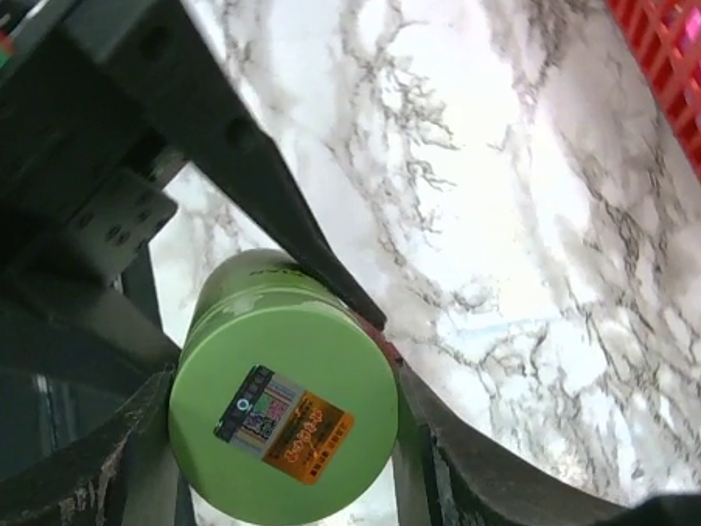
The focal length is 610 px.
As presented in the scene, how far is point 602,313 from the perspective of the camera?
0.366m

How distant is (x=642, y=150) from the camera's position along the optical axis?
37.8 cm

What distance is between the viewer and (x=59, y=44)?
121 millimetres

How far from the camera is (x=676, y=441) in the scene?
13.64 inches

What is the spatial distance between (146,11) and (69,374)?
0.297 ft

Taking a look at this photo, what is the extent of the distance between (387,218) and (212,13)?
0.207 m

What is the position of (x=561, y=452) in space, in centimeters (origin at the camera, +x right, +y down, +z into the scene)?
(12.3, 11.1, 35.7)

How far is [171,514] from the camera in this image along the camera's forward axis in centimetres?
10.8

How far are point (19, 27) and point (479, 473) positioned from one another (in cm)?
11.8

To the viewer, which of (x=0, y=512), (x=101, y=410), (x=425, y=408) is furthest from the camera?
(x=101, y=410)

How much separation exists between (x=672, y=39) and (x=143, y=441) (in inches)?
12.68

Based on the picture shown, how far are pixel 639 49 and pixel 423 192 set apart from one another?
0.145 metres

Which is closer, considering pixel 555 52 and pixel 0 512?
pixel 0 512

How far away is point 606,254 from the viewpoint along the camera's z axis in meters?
0.372

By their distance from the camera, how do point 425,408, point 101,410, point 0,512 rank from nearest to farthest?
point 0,512, point 425,408, point 101,410

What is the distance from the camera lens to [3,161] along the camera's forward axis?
12.8 centimetres

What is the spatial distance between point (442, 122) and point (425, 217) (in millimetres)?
63

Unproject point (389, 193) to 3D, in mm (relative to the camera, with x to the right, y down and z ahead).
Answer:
(25, -45, 404)

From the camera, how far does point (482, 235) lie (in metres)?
0.388

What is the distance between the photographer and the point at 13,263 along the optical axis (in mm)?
153

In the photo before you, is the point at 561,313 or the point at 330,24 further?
the point at 330,24

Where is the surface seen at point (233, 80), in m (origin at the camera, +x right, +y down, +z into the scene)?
(-0.084, -0.130, 0.441)

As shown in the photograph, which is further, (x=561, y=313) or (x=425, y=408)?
(x=561, y=313)
